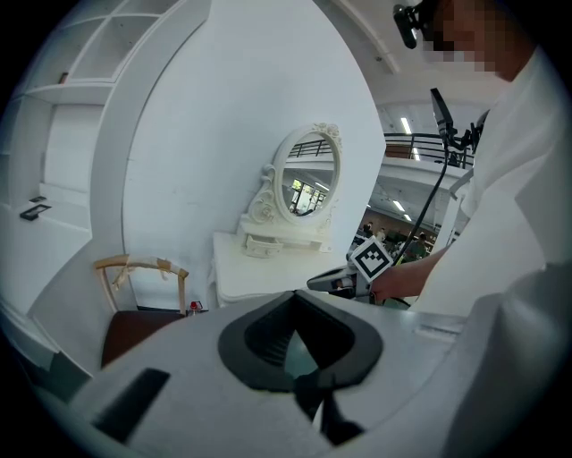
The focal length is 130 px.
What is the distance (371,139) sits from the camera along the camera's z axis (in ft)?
3.469

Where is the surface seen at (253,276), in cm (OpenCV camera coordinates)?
(-13.1, 18.0, 47.3)

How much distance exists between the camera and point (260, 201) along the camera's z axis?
73.0 cm

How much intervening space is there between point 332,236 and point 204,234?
1.024 m

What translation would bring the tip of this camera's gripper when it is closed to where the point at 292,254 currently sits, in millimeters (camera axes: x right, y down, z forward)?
(14, 101, 673)

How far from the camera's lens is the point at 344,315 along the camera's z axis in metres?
0.068

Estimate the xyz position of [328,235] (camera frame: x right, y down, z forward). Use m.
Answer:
(0.347, 0.065, 1.156)

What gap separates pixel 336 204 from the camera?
41.96 inches

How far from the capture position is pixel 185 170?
531mm

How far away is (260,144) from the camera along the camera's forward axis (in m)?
0.659

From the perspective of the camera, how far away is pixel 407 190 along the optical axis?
319.4cm

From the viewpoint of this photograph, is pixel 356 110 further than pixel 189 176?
Yes

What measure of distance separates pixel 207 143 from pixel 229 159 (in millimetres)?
135

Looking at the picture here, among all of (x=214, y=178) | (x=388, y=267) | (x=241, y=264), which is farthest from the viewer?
(x=214, y=178)

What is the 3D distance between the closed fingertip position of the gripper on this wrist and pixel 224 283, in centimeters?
37.3

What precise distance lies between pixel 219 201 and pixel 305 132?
2.062 feet

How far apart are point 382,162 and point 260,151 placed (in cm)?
341.3

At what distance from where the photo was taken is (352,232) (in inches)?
55.00

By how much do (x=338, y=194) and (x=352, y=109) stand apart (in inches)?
29.33

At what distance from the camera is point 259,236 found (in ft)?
2.185

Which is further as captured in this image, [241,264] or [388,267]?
[241,264]

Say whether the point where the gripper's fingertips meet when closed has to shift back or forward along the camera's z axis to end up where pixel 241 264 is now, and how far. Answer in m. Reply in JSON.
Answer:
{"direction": "forward", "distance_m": 0.409}

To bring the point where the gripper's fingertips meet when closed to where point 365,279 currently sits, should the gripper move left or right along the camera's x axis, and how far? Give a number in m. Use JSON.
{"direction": "right", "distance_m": 0.143}

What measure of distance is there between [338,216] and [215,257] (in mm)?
1012

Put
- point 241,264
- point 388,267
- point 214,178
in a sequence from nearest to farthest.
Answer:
1. point 388,267
2. point 241,264
3. point 214,178

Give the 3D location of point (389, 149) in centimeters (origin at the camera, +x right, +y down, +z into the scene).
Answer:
(265.0, -207.8, 278.0)

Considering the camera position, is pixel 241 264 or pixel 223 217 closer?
pixel 241 264
